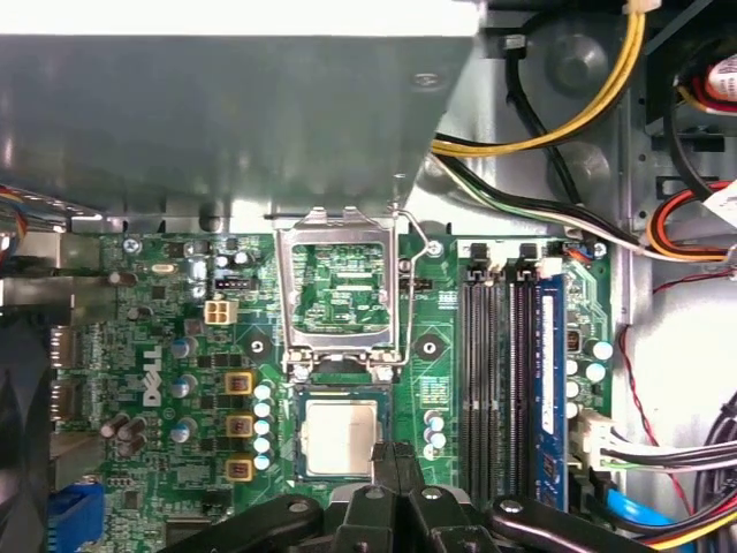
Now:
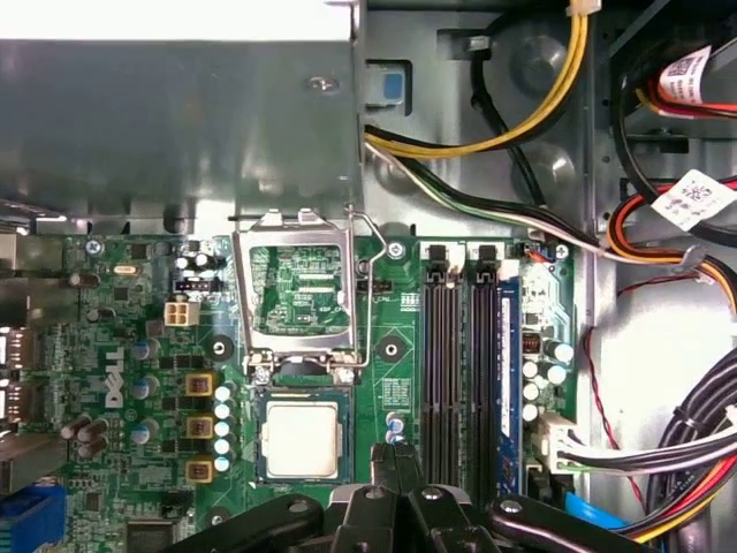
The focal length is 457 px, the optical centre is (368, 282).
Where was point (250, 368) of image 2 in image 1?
[289, 366]
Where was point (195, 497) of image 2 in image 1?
[233, 495]
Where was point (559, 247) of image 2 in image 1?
[597, 245]
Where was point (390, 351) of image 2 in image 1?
[429, 350]
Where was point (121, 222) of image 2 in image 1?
[157, 221]
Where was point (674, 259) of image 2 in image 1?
[716, 257]
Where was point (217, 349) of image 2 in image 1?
[255, 348]
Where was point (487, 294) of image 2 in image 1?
[526, 292]
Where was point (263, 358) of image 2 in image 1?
[302, 357]
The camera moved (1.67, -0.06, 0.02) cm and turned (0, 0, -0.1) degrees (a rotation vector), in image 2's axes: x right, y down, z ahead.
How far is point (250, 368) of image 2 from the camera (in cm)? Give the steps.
Match in image 1: (289, 366)
Lens distortion: small
With the camera's turn undone = (289, 366) rotated by (0, 0, 0.1) degrees = (289, 366)
Parallax in x = 289 - 250 = 39 px
Pixels from centre = 289 - 368 = -79 px
Depth = (focal length × move right - pixels from centre × move ahead) / parallax = (457 × 1.67 - (-79) × 0.02) / 39 = (763.19 - (-1.58)) / 39 = 764.77 / 39 = 19.6 cm
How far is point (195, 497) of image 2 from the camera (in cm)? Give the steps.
Match in image 1: (233, 495)
Lens distortion: small
With the camera's turn undone = (233, 495) rotated by (0, 0, 0.1) degrees = (233, 495)
Parallax in x = 233 - 195 = 38 px
Pixels from centre = 233 - 368 = -135 px
Depth = (focal length × move right - pixels from centre × move ahead) / parallax = (457 × 1.67 - (-135) × 0.02) / 38 = (763.19 - (-2.7)) / 38 = 765.89 / 38 = 20.2 cm
